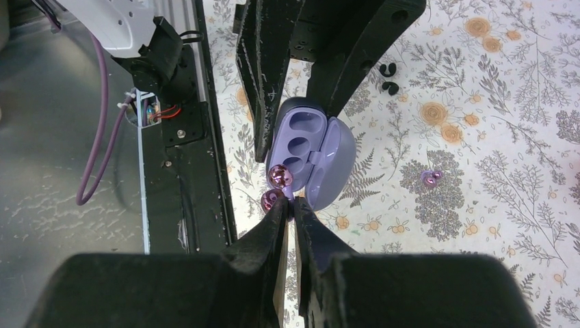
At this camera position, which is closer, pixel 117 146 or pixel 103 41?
pixel 103 41

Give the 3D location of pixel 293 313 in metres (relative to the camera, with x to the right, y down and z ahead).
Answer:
(0.000, 0.198, 0.396)

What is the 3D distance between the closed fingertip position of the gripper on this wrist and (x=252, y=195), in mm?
313

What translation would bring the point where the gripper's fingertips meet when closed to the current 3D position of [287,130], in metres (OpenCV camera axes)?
(-0.002, -0.039, 0.017)

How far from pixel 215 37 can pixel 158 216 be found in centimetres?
34.7

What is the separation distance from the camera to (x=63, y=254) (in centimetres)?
46.3

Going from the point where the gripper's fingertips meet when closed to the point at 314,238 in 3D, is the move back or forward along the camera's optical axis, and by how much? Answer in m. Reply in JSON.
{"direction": "back", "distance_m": 0.059}

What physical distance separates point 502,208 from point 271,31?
414 mm

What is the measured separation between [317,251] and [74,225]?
0.540 meters

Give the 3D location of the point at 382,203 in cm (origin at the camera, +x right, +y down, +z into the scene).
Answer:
(12.9, 5.3, 42.5)

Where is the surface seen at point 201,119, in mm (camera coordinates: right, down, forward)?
(-155, -81, 500)

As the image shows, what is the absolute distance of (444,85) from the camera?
1.535ft

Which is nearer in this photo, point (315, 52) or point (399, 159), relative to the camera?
point (315, 52)

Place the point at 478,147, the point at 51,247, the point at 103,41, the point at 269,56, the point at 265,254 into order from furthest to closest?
the point at 51,247 > the point at 478,147 > the point at 103,41 > the point at 269,56 > the point at 265,254

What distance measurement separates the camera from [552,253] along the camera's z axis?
0.378 m

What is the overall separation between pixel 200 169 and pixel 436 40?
1.469ft

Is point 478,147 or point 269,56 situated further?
point 478,147

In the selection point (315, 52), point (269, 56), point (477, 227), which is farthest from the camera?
point (477, 227)

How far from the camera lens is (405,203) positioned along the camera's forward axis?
1.381 feet

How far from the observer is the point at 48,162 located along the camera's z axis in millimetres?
521

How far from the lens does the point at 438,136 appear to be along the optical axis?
44.5 cm

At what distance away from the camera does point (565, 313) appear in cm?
35.7

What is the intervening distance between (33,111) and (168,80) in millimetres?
344

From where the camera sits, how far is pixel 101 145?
514 millimetres

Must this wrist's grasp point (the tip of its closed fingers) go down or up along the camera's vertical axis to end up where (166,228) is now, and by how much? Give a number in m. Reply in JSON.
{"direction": "down", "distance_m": 0.076}

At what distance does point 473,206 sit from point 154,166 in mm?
490

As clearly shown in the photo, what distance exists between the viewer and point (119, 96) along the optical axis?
546 millimetres
